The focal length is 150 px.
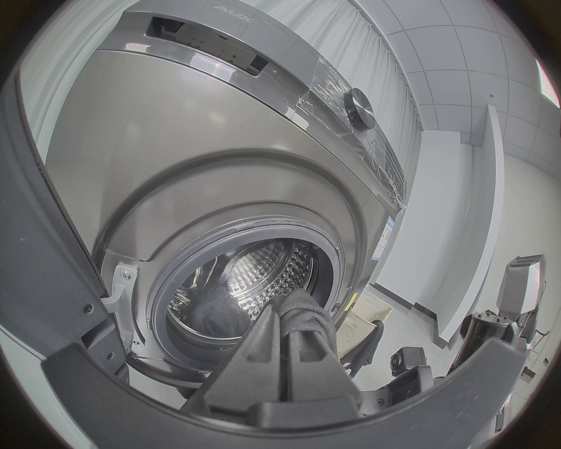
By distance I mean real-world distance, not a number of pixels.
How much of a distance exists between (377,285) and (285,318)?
8.583 ft

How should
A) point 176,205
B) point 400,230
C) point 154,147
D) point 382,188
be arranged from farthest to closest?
point 400,230, point 382,188, point 176,205, point 154,147

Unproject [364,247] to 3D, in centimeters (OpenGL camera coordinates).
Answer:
(17.0, -4.6, -28.1)

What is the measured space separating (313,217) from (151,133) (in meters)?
0.19

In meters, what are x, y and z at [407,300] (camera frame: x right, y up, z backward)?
(1.812, -1.086, -1.633)

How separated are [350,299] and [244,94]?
0.42 meters

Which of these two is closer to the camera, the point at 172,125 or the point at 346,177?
the point at 172,125

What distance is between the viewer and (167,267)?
0.387 feet

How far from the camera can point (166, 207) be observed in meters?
0.11

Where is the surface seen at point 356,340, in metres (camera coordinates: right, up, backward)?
(0.312, -0.479, -0.492)

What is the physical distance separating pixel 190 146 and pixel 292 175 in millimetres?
101

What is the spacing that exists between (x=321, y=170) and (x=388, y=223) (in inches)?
10.08

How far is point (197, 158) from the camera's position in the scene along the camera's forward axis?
0.10 metres

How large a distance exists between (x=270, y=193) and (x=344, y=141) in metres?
0.11

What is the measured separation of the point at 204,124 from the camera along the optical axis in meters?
0.10

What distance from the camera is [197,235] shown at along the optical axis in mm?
128

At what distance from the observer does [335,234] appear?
228mm

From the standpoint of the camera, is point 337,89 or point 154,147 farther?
point 337,89

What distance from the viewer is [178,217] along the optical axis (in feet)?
0.38

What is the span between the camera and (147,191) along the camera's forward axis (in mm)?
95

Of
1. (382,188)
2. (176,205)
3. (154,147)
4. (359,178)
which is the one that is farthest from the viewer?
(382,188)

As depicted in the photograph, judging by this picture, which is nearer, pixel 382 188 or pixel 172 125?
pixel 172 125

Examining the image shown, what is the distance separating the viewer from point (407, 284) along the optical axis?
168.8 centimetres
